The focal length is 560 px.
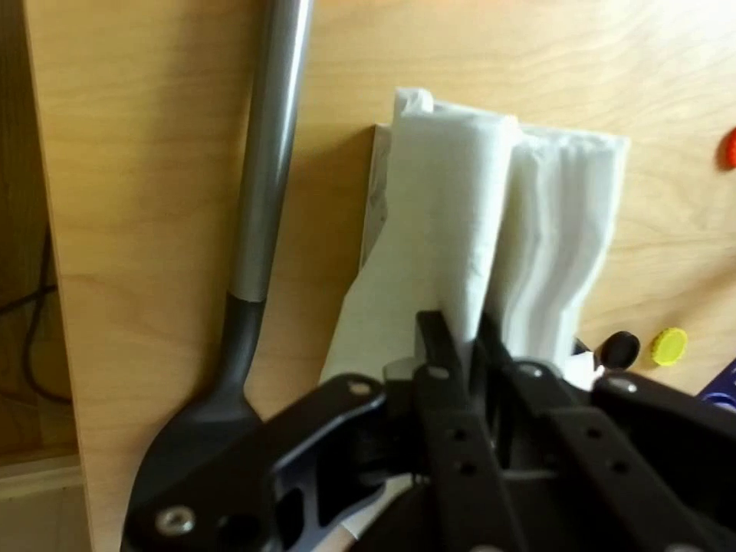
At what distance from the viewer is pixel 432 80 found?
0.991ft

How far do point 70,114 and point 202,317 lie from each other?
113 mm

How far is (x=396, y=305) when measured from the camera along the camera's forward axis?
0.681 feet

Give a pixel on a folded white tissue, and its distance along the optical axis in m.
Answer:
[454, 200], 0.168 m

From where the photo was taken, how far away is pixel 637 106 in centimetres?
36.4

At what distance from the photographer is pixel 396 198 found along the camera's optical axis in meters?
0.208

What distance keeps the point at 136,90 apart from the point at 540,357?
201 millimetres

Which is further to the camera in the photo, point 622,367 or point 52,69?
point 622,367

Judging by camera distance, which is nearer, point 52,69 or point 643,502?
point 643,502

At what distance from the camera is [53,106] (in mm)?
234

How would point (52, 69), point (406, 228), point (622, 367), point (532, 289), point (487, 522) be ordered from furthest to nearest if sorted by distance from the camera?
point (622, 367), point (52, 69), point (406, 228), point (532, 289), point (487, 522)

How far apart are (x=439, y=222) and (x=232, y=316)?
136mm

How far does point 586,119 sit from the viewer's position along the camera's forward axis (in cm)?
35.1

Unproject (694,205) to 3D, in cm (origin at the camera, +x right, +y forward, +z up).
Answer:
(23.9, 41.9, 5.2)

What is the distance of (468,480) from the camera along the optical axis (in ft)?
0.282

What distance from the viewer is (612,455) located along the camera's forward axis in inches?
3.65

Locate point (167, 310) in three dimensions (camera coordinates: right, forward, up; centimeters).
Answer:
(-10.2, 28.2, -1.8)

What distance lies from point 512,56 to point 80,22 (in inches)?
8.57
